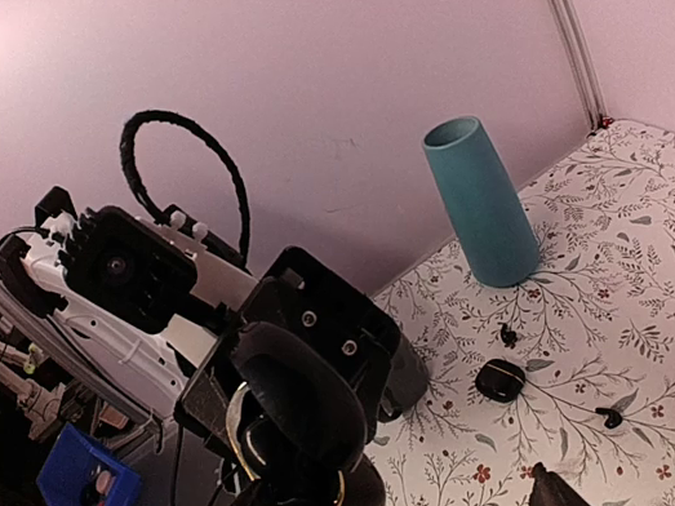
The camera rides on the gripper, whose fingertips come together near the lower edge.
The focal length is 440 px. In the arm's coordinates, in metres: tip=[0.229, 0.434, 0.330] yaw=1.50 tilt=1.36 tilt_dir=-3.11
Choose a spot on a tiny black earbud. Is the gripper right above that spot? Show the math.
Tiny black earbud: at (612, 417)
Spot straight below the gripper: (403, 498)
Gap right in the image: about 0.071 m
Gap up in the image: about 0.158 m
Image right, in the arm's axes = (cos(yaw), sin(yaw)) = (cos(1.50), sin(1.50)) = (0.071, 0.997)
Image up, in the arm's axes = (-sin(yaw), cos(yaw)) = (-0.997, 0.071)
Move = gap right * image right + gap up * image up = 0.071 * (0.071, 0.997) + 0.158 * (-0.997, 0.071) = (-0.152, 0.082) m
Goal = tip + move = (0.229, 0.434) + (-0.152, 0.082) = (0.077, 0.516) m
Distance to move = sqrt((-0.152)^2 + 0.082^2) = 0.173 m
Lined up (within 0.02 m)? 0.173 >= 0.02, so no
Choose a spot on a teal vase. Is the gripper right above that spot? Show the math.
Teal vase: at (480, 199)
Spot straight below the gripper: (403, 498)
Gap right in the image: about 0.021 m
Gap up in the image: about 0.389 m
Image right, in the arm's axes = (cos(yaw), sin(yaw)) = (cos(1.50), sin(1.50)) = (0.071, 0.997)
Image up, in the arm's axes = (-sin(yaw), cos(yaw)) = (-0.997, 0.071)
Move = gap right * image right + gap up * image up = 0.021 * (0.071, 0.997) + 0.389 * (-0.997, 0.071) = (-0.386, 0.049) m
Goal = tip + move = (0.229, 0.434) + (-0.386, 0.049) = (-0.157, 0.483) m
Distance to move = sqrt((-0.386)^2 + 0.049^2) = 0.389 m
Lined up (within 0.02 m)? 0.389 >= 0.02, so no
